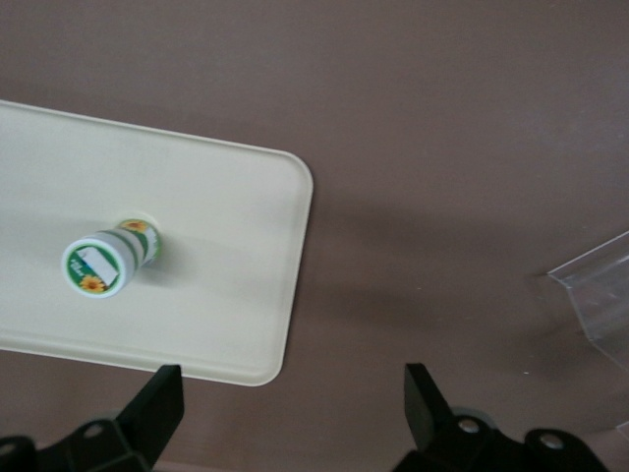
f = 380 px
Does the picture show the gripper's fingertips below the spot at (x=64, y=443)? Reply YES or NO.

NO.

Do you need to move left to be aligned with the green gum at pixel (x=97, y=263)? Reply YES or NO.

YES.

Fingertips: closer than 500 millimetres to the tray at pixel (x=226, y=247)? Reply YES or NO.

YES.

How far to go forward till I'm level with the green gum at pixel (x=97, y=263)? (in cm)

Around 16.1 centimetres forward.

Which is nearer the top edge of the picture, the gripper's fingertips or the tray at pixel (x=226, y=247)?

The tray at pixel (x=226, y=247) is nearer the top of the picture than the gripper's fingertips.

